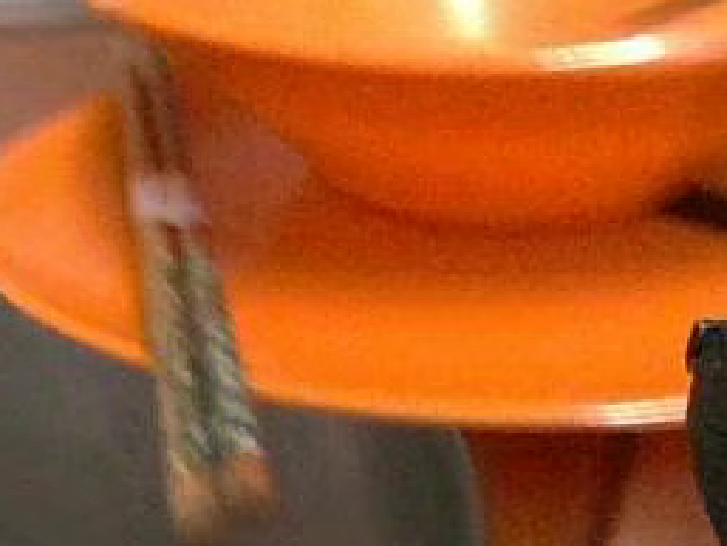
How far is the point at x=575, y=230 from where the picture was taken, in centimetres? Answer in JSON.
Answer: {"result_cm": 24.3}
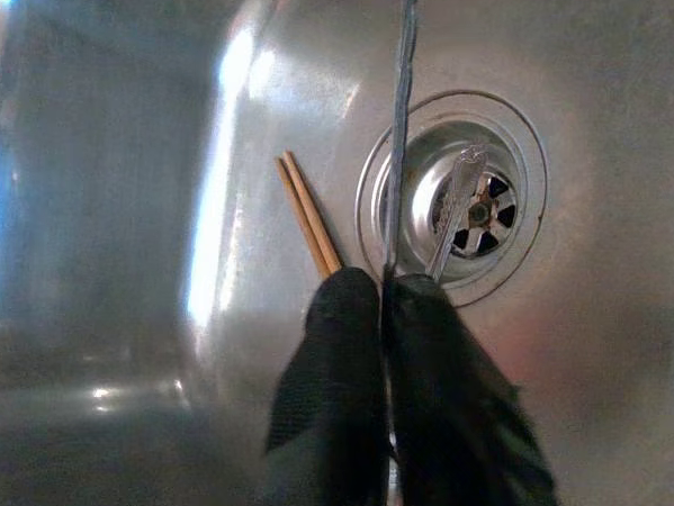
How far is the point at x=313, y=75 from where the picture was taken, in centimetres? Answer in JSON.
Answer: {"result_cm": 28.8}
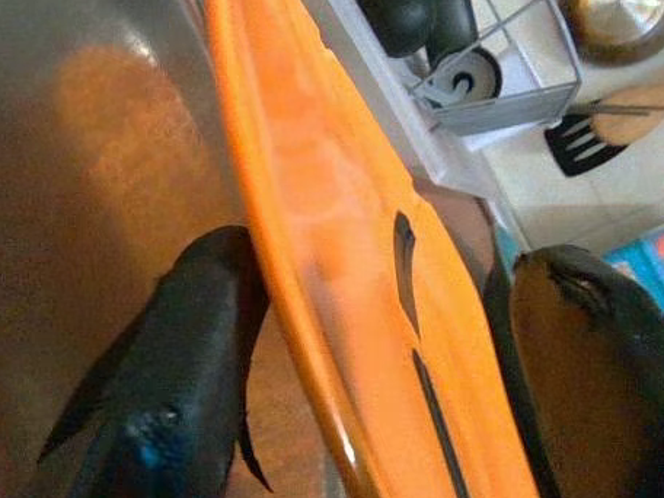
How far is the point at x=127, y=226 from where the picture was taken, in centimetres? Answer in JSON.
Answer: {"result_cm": 18.8}
